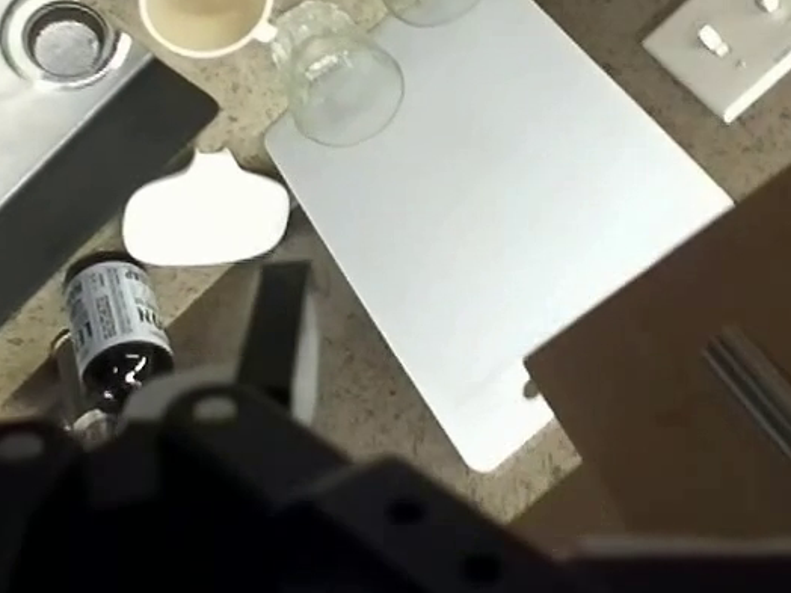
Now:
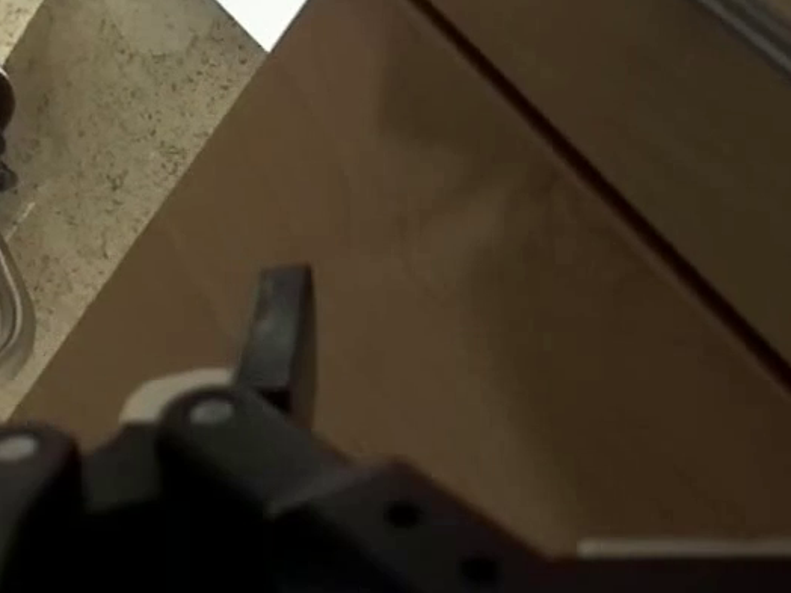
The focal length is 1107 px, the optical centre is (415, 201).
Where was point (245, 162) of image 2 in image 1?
out of view
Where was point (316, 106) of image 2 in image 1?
hidden
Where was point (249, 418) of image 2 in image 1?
on the gripper
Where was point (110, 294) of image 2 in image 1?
out of view
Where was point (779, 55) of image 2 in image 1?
out of view
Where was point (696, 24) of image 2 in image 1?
out of view
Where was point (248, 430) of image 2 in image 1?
on the gripper
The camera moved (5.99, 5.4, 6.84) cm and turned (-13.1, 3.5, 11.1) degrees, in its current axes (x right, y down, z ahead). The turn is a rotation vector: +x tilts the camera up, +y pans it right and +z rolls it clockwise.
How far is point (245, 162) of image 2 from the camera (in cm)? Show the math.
In image 1: out of view, so can't triangulate
Estimated depth: about 29.5 cm
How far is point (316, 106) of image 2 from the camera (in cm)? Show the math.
In image 1: hidden, so can't triangulate
Estimated depth: about 28.1 cm
